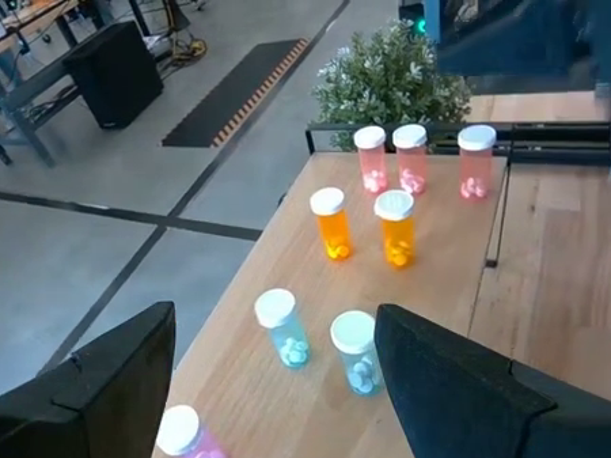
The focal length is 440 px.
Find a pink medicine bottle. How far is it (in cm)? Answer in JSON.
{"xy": [369, 137], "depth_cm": 39.5}
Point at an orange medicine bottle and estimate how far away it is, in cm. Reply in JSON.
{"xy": [327, 199], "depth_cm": 34.6}
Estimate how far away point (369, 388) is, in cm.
28.5
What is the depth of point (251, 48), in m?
3.553
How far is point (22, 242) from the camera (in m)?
2.525
